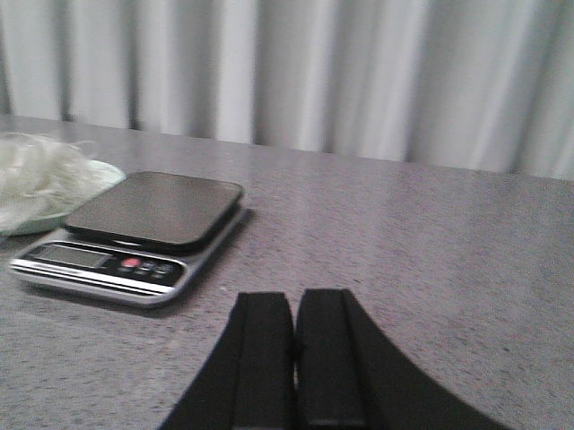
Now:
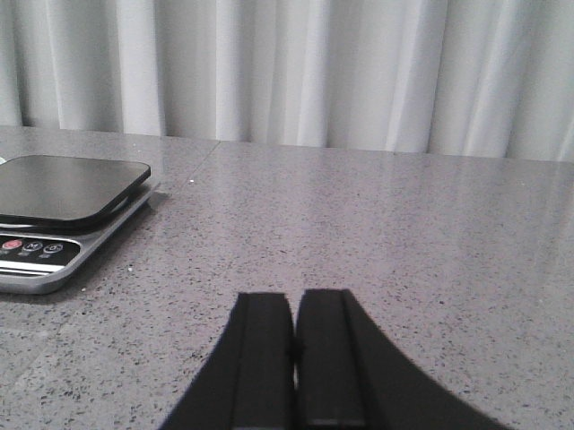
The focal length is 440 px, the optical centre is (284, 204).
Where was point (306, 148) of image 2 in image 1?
[385, 162]
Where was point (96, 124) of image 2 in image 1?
[193, 128]
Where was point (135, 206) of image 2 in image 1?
[229, 226]
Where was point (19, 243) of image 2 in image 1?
[135, 261]
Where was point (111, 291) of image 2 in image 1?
[208, 310]
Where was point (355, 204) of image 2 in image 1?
[432, 232]
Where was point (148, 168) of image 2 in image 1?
[240, 189]
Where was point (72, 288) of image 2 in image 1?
[176, 305]
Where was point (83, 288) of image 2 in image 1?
[185, 305]
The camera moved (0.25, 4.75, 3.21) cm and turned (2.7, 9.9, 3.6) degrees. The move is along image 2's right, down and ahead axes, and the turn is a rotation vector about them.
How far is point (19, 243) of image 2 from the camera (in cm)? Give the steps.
In image 1: (135, 261)
Lens distortion: small
Corrected for the turn = (135, 261) rotated by (-2.7, -9.9, -3.6) degrees = (47, 300)
Parallax in y = 300 − 243 = 57 px
Pixels from centre = 300 − 204 = 96 px
Depth = (focal length × move down − pixels from centre × move ahead) / parallax = (440 × 4.75 − 96 × 3.21) / 57 = (2090 − 308.16) / 57 = 1781.84 / 57 = 31.3 cm
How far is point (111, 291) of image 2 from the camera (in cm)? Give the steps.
In image 1: (208, 310)
Lens distortion: small
Corrected for the turn = (208, 310) rotated by (-2.7, -9.9, -3.6) degrees = (133, 345)
Parallax in y = 345 − 291 = 54 px
Pixels from centre = 345 − 204 = 141 px
Depth = (focal length × move down − pixels from centre × move ahead) / parallax = (440 × 4.75 − 141 × 3.21) / 54 = (2090 − 452.61) / 54 = 1637.39 / 54 = 30.3 cm
